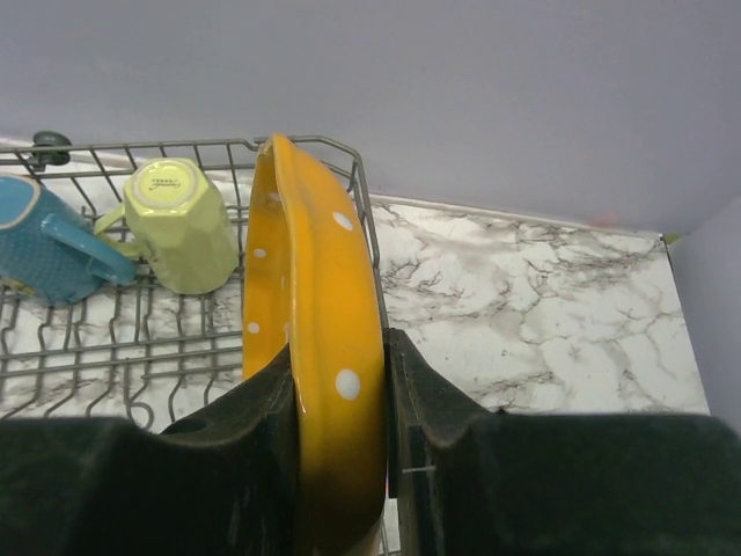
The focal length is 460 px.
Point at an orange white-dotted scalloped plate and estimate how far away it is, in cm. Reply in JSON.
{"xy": [309, 289], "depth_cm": 10.9}
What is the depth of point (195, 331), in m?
0.426
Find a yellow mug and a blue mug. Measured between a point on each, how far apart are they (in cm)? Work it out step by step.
Yellow mug: at (174, 209), depth ≈ 34.1 cm
Blue mug: at (54, 261), depth ≈ 36.4 cm
Gap across the image ≈ 11.4 cm
Depth gap = 36.4 − 34.1 = 2.3 cm
Distance = √(gap across the image² + depth gap²) = √(11.4² + 2.3²) = 11.6 cm
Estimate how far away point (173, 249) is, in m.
0.363
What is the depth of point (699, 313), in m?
0.535
